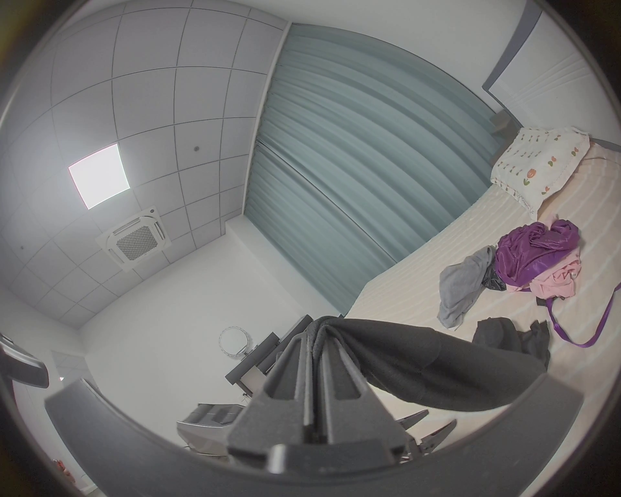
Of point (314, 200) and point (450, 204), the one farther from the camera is point (314, 200).
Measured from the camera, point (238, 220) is 10.8 ft away.
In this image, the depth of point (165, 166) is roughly 4.8 ft.
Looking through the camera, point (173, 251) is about 8.2 ft away.
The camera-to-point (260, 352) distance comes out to 7.2 ft.
